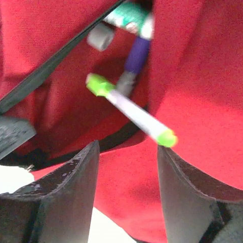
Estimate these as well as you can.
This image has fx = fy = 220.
The green-tipped pen at (131, 108) is how far from pixel (38, 80)? Roughly is fine. Roughly 6 cm in a straight line.
Relative to the camera, is pixel (218, 175) nearer than pixel (10, 57)? no
Is the green-tipped pen at (131, 108) nearer than 10 cm to the camera or not? no
farther from camera: pixel (92, 174) or pixel (145, 196)? Farther: pixel (145, 196)
Report the point-to-point distance between pixel (156, 63) and pixel (218, 175). Roughly is fine. That's roughly 12 cm.
Tell me the distance from the viewpoint to pixel (38, 80). Roughly is fine. Close to 14 cm.
